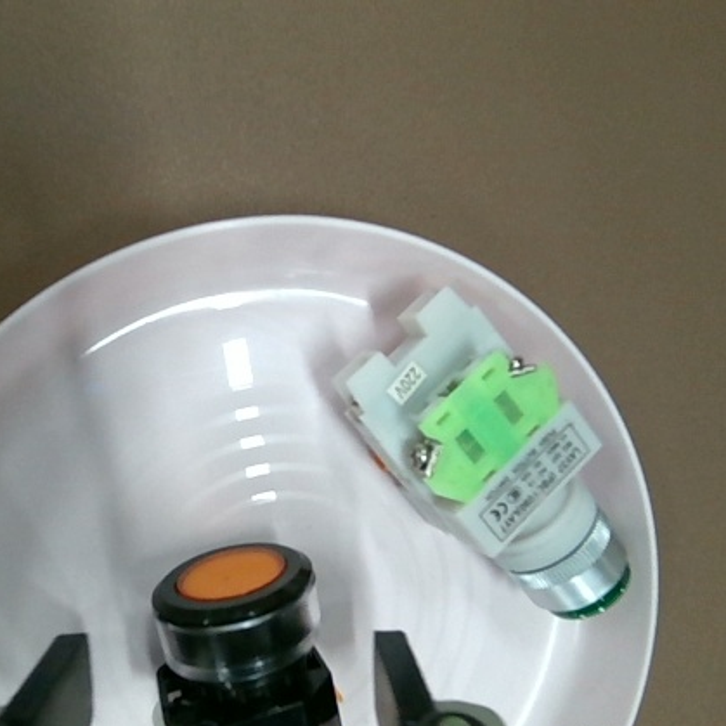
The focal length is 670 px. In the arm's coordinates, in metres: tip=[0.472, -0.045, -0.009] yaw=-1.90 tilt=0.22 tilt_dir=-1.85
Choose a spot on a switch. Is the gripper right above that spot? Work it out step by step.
Switch: pixel (236, 633)
Going straight down, the gripper lands at: (230, 662)
Offset right in the picture: about -0.003 m
Offset up in the picture: about 0.021 m
Picture right, in the arm's axes = (cos(yaw), sin(yaw)) = (cos(-1.90), sin(-1.90)) = (-0.323, -0.946)
Picture up, in the arm's axes = (-sin(yaw), cos(yaw)) = (0.946, -0.323)
Move = offset right * picture right + offset up * picture up = -0.003 * (-0.323, -0.946) + 0.021 * (0.946, -0.323) = (0.021, -0.004) m
New position = tip + move = (0.472, -0.045) + (0.021, -0.004) = (0.493, -0.049) m
Length of the move = sqrt(0.021^2 + (-0.004)^2) = 0.021 m
Lined up (within 0.02 m)? 0.021 >= 0.02, so no
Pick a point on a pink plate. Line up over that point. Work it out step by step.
Pink plate: pixel (28, 468)
Going straight down, the gripper lands at: (230, 662)
Offset right in the picture: about -0.044 m
Offset up in the picture: about 0.051 m
Picture right, in the arm's axes = (cos(yaw), sin(yaw)) = (cos(-1.90), sin(-1.90)) = (-0.323, -0.946)
Picture up, in the arm's axes = (-sin(yaw), cos(yaw)) = (0.946, -0.323)
Move = offset right * picture right + offset up * picture up = -0.044 * (-0.323, -0.946) + 0.051 * (0.946, -0.323) = (0.062, 0.025) m
New position = tip + move = (0.472, -0.045) + (0.062, 0.025) = (0.534, -0.020) m
Length of the move = sqrt(0.062^2 + 0.025^2) = 0.067 m
Lined up before moving (within 0.02 m)? 0.067 >= 0.02, so no
